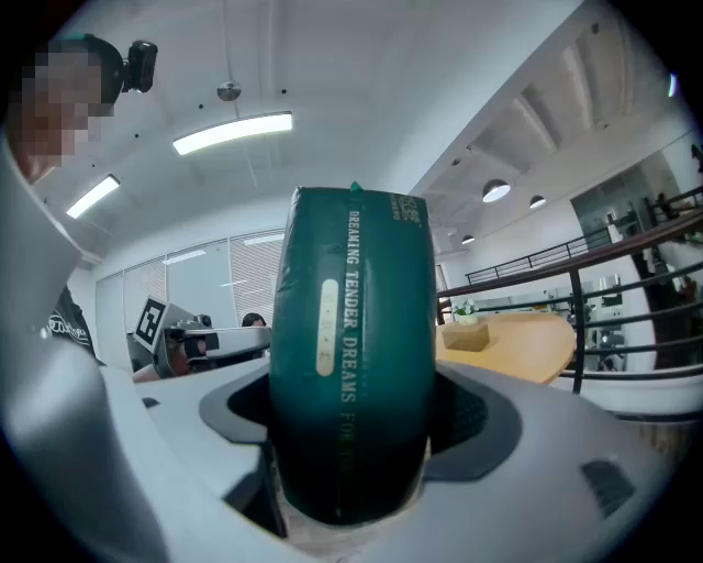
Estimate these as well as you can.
What is the depth value of the green packet seen at (x=352, y=353)? A rough figure will do.
Answer:
7 centimeters.
the camera and pixel (x=300, y=194) less than 7 centimeters apart?
Answer:
No.
Give the depth of pixel (x=240, y=234) relative to the camera. A rough figure will do.
Answer:
161 centimeters.
Pixel (x=321, y=338) — depth? A rough figure will do.
Answer:
7 centimeters.
What's the camera's distance to pixel (x=470, y=308)? A rough figure will do.
Answer:
80 centimeters.
Report the point-to-point distance between the green packet seen at (x=352, y=353) and pixel (x=470, y=308). A rough figure will do.
Answer:
99 centimeters.
